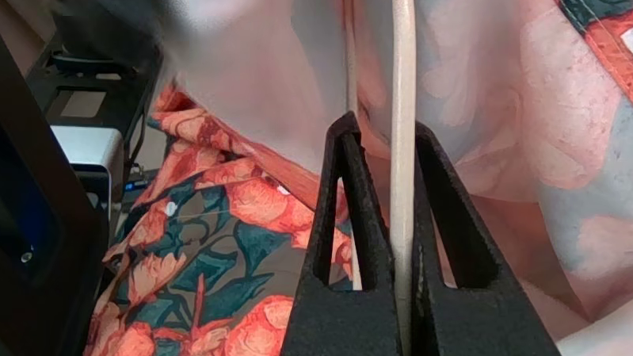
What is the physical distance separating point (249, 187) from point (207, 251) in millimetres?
61

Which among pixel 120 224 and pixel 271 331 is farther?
pixel 120 224

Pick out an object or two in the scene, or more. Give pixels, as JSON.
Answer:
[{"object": "thin cream wire hanger", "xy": [401, 22]}]

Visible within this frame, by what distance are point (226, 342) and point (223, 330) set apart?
0.040ft

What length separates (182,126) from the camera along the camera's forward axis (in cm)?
53.0

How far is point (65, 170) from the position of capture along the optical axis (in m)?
0.451

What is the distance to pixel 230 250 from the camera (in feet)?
1.279

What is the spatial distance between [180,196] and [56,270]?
0.119m

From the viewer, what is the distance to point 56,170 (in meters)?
0.436

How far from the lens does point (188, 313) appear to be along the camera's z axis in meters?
0.375

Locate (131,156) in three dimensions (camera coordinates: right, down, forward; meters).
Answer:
(-0.214, -0.025, 0.599)

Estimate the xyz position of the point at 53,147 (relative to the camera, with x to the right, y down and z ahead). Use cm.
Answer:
(-21.9, -2.6, 43.1)

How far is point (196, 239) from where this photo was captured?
40.5 cm

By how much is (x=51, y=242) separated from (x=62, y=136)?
0.550ft

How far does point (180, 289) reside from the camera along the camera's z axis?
0.382m

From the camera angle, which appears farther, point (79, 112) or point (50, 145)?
point (79, 112)

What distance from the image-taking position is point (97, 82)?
65.7 cm
